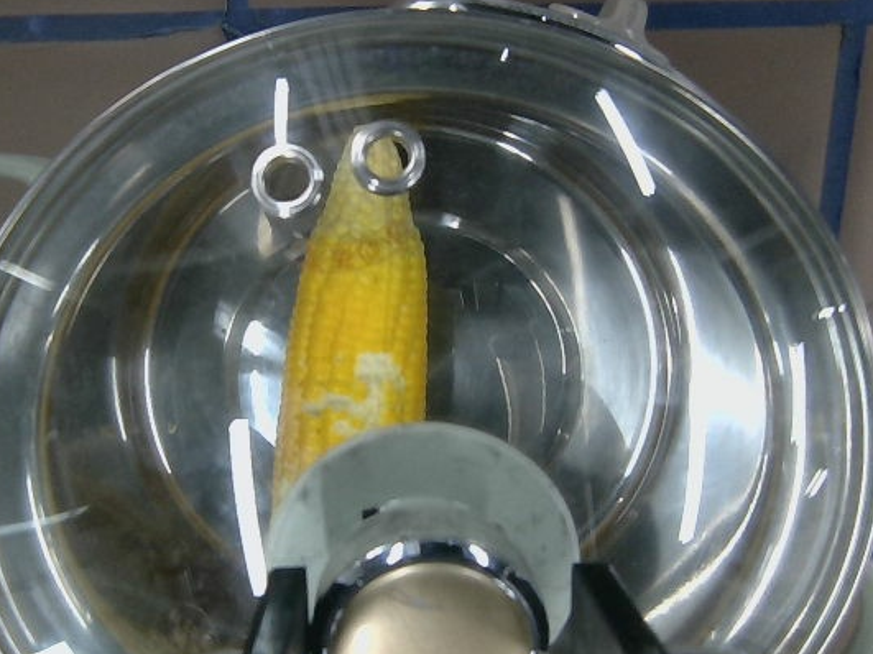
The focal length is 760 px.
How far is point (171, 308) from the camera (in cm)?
26.3
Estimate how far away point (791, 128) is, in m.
0.305
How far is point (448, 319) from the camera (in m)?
0.290
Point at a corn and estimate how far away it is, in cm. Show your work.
Position in the image: (355, 362)
Edges: (291, 323), (425, 338)
Span in the image = √((425 − 291)² + (338 − 323)²) = 135 px
Real span ≈ 4.3 cm
Distance = focal length × real span ÷ span in the image = 760 × 4.3 ÷ 135 = 24.2 cm
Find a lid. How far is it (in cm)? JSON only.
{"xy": [648, 317], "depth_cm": 26.6}
